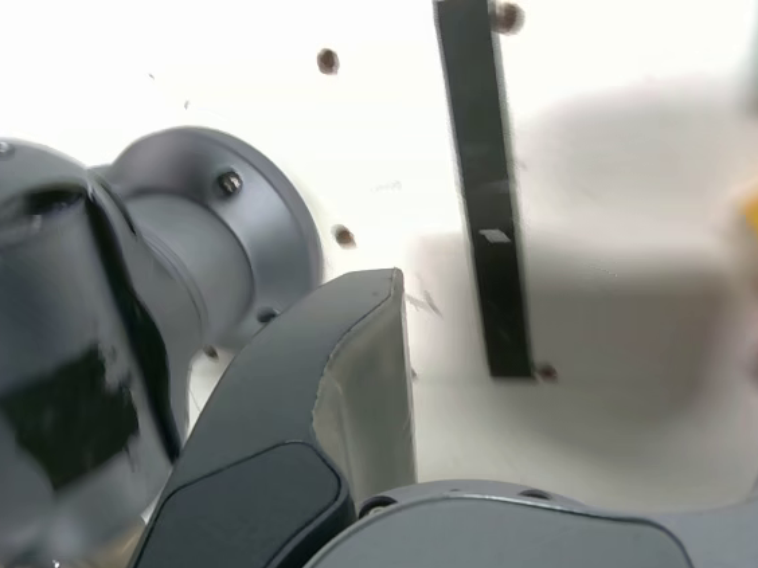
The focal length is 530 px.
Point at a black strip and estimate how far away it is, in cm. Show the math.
Pixel: (489, 202)
Opposite edges: (462, 193), (513, 185)
Apparent span = √((513 − 462)² + (193 − 185)²) = 52 px
Actual span ≈ 1.9 cm
Depth = focal length × actual span ÷ apparent span = 530 × 1.9 ÷ 52 = 19.4 cm
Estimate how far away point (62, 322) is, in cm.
14.2
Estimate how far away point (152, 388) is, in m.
0.172
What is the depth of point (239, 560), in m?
0.061
